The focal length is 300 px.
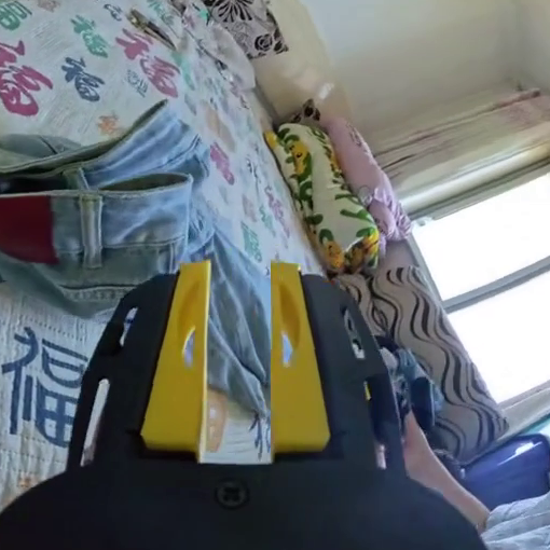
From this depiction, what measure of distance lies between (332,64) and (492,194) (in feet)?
5.503

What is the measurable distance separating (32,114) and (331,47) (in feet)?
7.934

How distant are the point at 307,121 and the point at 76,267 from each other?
2.316m

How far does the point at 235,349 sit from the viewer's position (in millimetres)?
499

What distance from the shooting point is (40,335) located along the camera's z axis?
0.208 metres

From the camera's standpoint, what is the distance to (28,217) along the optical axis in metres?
0.159

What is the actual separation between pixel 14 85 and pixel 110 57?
0.298 meters

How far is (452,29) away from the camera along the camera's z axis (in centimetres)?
182.2

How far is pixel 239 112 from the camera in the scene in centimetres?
128.6

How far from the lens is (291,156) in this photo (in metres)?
1.659

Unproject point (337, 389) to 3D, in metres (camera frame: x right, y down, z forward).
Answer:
(0.016, 0.029, 0.074)

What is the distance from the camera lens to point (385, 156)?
7.716ft

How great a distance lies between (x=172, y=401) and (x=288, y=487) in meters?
0.035

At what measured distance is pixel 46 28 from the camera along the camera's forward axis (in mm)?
287

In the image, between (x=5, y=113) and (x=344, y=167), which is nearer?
(x=5, y=113)

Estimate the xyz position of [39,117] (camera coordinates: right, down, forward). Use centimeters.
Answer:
(-28.4, -19.1, 26.4)

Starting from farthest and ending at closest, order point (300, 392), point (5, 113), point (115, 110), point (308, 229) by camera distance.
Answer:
1. point (308, 229)
2. point (115, 110)
3. point (5, 113)
4. point (300, 392)

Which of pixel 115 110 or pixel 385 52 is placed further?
pixel 385 52

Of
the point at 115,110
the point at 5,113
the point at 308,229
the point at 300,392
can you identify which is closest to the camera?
the point at 300,392

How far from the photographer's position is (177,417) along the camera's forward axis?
6.6cm

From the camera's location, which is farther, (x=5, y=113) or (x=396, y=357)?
(x=396, y=357)

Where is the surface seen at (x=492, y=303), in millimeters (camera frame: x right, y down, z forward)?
(1499, 213, 1804)

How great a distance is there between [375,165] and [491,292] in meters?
1.194
